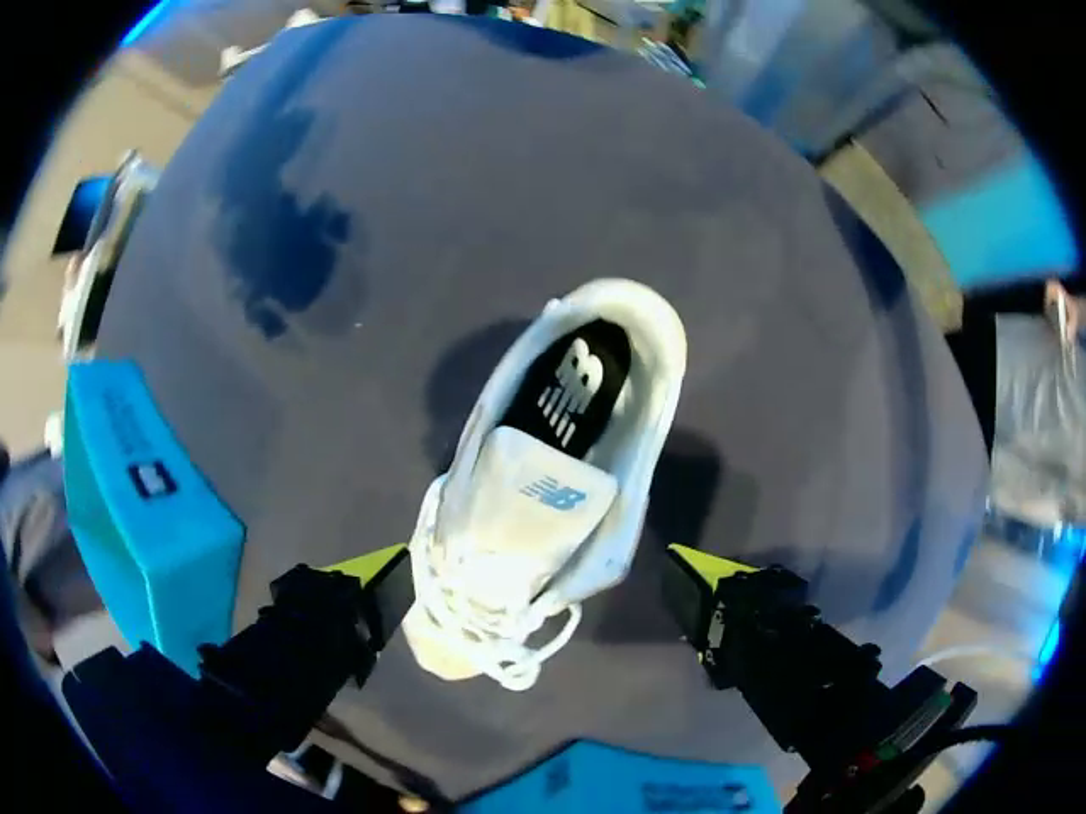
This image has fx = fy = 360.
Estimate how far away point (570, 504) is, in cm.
15.1
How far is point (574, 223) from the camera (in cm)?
24.2
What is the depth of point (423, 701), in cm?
26.4
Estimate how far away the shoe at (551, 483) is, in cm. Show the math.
Actual size ≈ 8.9 cm
Edge pixels: (455, 454), (643, 511)
Apparent size = √((643 − 455)² + (511 − 454)²) = 196 px
Distance from the camera = focal length × actual size ÷ apparent size = 360 × 8.9 ÷ 196 = 16.3 cm
